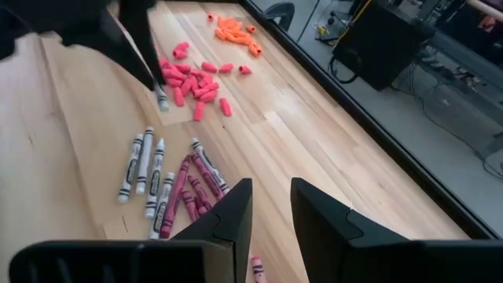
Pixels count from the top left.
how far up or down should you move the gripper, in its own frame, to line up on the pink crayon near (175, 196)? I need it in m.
Move 0.077 m down.
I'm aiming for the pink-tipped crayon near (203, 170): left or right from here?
Left!
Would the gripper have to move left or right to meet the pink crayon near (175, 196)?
Easy: left.
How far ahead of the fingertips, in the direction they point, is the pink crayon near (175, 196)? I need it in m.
0.115 m forward.
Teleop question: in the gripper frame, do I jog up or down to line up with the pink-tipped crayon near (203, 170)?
It's down in the gripper's frame.
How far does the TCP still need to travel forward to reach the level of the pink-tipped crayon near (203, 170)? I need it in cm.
Estimated 14.9 cm.
